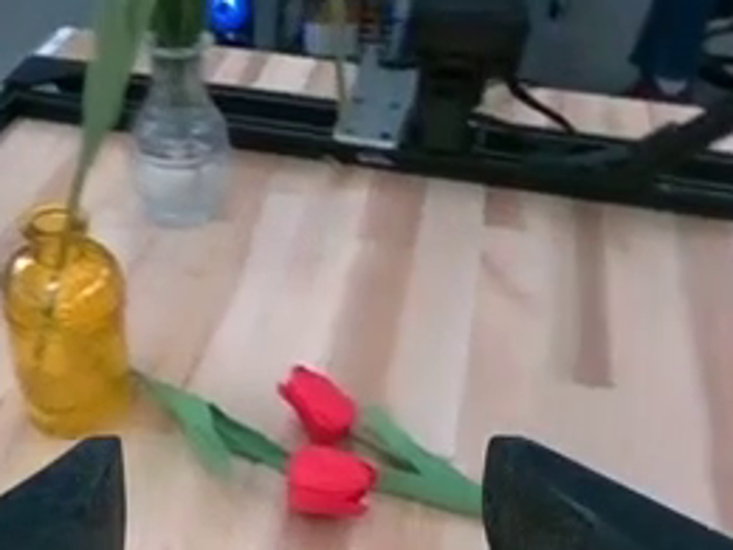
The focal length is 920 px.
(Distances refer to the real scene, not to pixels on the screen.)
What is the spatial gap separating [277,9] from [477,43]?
1.651m

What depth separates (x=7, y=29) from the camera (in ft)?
9.793

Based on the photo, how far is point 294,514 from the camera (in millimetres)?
468

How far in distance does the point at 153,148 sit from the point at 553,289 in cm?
29.3

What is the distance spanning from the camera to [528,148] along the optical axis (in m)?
0.770

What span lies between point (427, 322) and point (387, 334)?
1.14 inches

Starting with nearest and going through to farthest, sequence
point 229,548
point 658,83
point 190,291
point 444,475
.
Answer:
point 229,548, point 444,475, point 190,291, point 658,83

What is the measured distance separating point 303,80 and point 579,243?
310 millimetres

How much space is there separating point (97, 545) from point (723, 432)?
0.524 meters

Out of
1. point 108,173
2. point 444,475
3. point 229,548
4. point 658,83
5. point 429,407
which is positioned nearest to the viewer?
point 229,548

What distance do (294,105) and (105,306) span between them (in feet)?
1.206

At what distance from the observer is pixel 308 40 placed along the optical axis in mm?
2454

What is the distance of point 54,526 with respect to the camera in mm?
76

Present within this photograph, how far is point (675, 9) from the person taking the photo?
2.558 meters

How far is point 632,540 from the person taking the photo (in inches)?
3.19

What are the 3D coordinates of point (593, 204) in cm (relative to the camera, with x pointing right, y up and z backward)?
(17.0, 5.3, -74.4)

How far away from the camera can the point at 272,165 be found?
74.8cm

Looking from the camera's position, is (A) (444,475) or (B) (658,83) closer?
(A) (444,475)

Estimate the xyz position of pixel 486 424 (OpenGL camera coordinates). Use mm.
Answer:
(66, -86, -537)

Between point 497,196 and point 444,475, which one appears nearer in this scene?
point 444,475

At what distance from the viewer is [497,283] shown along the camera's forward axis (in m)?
0.649

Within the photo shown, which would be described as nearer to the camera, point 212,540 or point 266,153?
point 212,540

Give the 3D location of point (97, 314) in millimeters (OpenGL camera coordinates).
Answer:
(-143, -21, -468)
